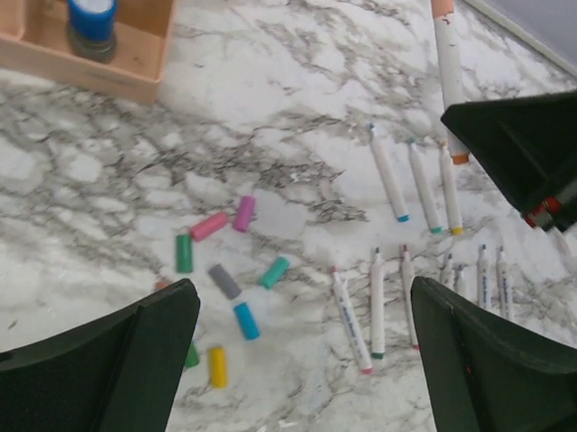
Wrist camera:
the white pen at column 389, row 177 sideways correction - right by 81 mm
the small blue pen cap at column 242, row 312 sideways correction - left by 59 mm
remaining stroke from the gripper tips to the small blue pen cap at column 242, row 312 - 81 mm
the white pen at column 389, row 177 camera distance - 419 mm
